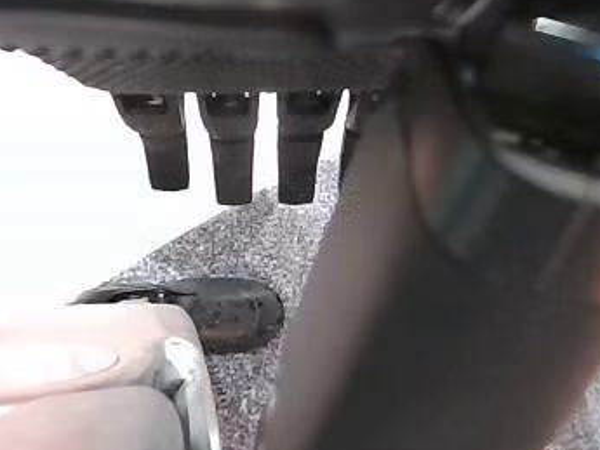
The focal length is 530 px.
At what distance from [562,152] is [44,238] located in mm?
488

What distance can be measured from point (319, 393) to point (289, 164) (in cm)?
11.7

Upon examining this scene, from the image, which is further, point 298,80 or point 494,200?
point 298,80

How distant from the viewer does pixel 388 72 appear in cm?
7.0

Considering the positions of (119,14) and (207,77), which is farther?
(207,77)

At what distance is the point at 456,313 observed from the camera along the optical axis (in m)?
0.057

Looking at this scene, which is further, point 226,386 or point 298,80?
point 226,386

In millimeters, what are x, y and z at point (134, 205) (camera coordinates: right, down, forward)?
(-156, -18, 487)

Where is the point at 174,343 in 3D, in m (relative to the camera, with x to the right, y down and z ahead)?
(-0.052, 0.049, 0.216)

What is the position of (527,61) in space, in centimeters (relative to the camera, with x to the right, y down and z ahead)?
(2.2, -1.6, 5.2)

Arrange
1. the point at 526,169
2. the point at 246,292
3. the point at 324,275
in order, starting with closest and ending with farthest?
the point at 526,169 < the point at 324,275 < the point at 246,292

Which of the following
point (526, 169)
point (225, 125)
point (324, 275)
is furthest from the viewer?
point (225, 125)

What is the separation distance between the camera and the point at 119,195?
0.486 meters

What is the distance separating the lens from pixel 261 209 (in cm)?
51.2

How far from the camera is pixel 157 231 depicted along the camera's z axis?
0.488 meters

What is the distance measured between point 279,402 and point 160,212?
16.75 inches

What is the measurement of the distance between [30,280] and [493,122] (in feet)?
1.597

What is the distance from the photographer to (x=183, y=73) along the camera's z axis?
0.079 meters

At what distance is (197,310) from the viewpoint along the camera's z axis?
1.440ft

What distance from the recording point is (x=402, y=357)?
62 mm

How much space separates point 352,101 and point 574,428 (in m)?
0.531

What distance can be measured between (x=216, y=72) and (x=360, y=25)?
0.026 meters

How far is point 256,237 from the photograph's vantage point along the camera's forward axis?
505 millimetres
